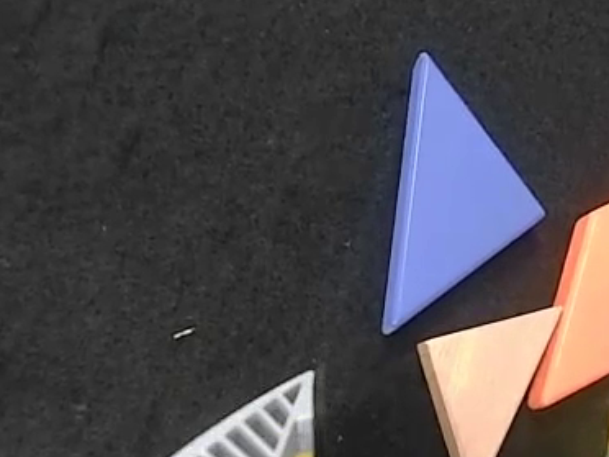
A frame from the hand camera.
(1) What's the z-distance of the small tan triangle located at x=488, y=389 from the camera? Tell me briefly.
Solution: In camera coordinates, the small tan triangle located at x=488, y=389 has a depth of 155 millimeters.
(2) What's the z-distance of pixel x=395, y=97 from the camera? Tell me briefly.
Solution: In camera coordinates, pixel x=395, y=97 has a depth of 180 millimeters.
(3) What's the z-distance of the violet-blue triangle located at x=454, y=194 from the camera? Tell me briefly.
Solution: In camera coordinates, the violet-blue triangle located at x=454, y=194 has a depth of 165 millimeters.
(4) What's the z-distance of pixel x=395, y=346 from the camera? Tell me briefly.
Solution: In camera coordinates, pixel x=395, y=346 has a depth of 162 millimeters.
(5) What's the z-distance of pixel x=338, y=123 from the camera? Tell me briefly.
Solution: In camera coordinates, pixel x=338, y=123 has a depth of 176 millimeters.
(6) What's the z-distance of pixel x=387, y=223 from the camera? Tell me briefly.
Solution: In camera coordinates, pixel x=387, y=223 has a depth of 170 millimeters.
